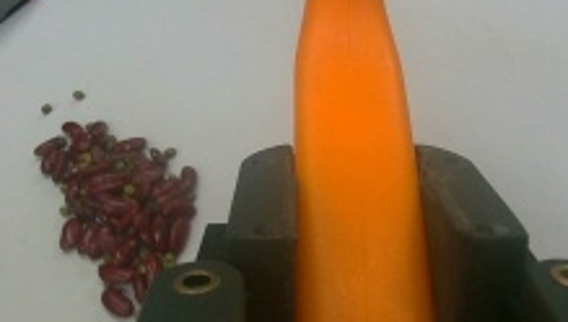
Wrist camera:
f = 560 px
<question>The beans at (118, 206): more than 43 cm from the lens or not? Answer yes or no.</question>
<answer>no</answer>
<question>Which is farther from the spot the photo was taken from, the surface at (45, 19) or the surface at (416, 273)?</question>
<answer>the surface at (45, 19)</answer>
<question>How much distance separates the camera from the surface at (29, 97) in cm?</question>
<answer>around 31.2 cm</answer>
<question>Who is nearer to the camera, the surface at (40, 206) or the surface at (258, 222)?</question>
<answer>the surface at (258, 222)</answer>
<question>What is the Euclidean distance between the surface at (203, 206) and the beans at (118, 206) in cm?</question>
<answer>around 3.7 cm</answer>
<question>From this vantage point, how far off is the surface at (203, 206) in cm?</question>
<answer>around 24.3 cm</answer>
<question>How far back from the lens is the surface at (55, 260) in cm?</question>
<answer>around 23.8 cm</answer>
